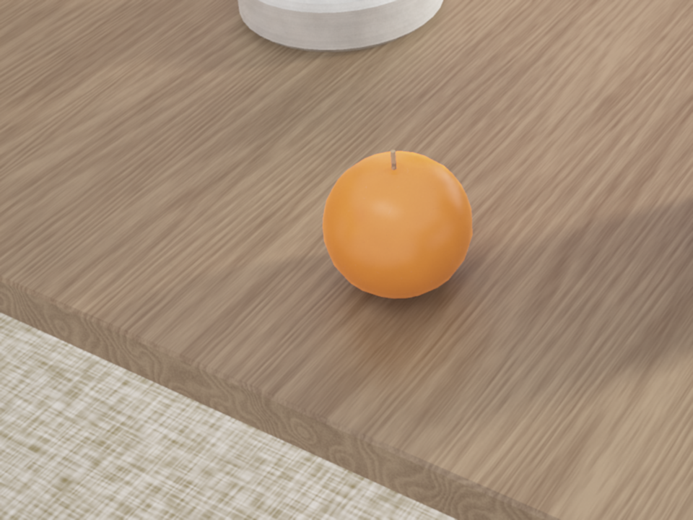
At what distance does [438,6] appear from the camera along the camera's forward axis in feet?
2.968

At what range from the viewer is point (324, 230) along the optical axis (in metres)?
0.669

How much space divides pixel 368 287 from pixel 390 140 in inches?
6.27

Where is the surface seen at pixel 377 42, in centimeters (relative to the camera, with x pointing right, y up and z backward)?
(2.0, 14.1, -87.6)

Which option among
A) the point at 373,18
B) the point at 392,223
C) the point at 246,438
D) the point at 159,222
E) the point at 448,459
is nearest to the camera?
the point at 448,459

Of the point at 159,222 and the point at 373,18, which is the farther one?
the point at 373,18

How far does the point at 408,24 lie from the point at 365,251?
0.280 meters

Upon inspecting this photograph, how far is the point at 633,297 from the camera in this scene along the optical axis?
2.209ft

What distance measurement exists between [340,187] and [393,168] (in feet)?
0.093

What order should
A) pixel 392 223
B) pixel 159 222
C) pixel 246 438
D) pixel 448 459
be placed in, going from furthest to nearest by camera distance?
1. pixel 246 438
2. pixel 159 222
3. pixel 392 223
4. pixel 448 459

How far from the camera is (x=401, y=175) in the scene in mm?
650

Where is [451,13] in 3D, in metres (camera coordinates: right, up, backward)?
(0.071, 0.166, -0.909)

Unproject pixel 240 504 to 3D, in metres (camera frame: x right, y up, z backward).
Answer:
(-0.131, -0.300, -1.657)

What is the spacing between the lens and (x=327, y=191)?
761 millimetres

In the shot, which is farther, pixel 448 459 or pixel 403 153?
pixel 403 153

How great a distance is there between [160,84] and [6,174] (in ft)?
0.403

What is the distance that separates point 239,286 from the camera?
2.304ft

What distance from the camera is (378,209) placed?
25.26 inches

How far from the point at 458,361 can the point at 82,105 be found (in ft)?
1.097

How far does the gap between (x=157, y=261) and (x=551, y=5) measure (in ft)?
1.140

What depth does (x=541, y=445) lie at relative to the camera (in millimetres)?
601

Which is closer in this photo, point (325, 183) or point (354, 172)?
point (354, 172)

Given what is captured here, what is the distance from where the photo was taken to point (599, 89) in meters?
0.823
